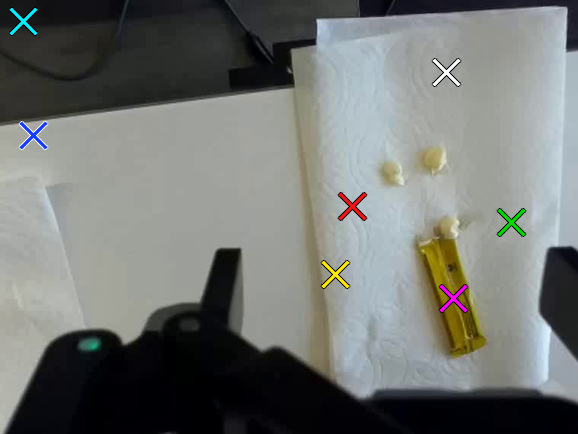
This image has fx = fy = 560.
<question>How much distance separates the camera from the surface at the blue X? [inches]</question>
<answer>12.9 inches</answer>
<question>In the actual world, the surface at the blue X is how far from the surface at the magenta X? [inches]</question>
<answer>11.7 inches</answer>
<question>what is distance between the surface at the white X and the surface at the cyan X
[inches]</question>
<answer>37.4 inches</answer>
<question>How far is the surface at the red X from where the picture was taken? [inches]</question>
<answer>14.7 inches</answer>
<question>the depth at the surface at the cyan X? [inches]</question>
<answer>41.1 inches</answer>
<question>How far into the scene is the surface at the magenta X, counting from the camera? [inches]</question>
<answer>15.8 inches</answer>
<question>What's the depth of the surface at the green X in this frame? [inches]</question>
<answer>15.7 inches</answer>
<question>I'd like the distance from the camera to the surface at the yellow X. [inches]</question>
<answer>15.1 inches</answer>
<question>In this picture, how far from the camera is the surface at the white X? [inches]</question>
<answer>14.3 inches</answer>
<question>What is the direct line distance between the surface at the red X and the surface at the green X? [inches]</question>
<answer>4.7 inches</answer>
